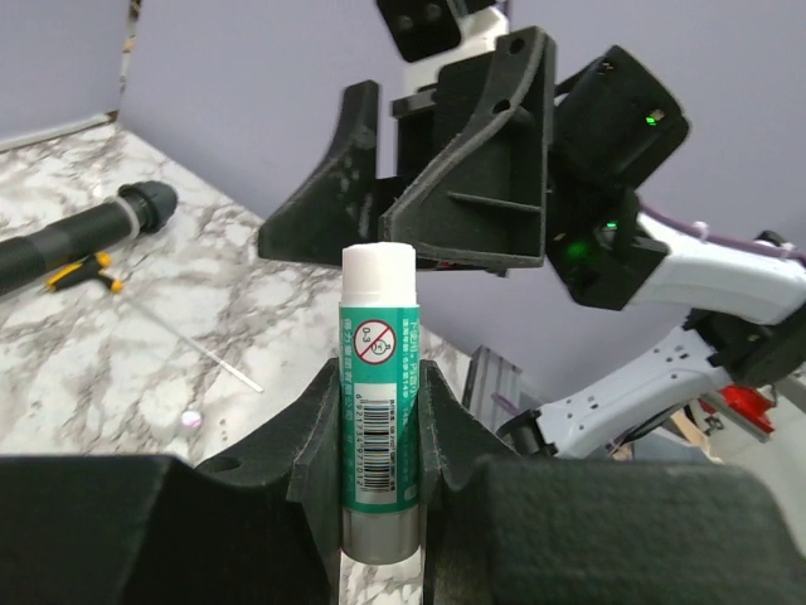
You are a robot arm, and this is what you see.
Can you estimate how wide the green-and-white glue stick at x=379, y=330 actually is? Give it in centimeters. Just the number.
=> 1.7
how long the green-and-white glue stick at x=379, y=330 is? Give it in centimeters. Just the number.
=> 7.3
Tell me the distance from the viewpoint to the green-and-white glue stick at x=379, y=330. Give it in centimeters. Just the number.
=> 11.3
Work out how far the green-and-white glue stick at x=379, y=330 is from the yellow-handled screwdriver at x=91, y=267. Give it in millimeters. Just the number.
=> 576
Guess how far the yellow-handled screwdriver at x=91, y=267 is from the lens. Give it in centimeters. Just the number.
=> 56.2
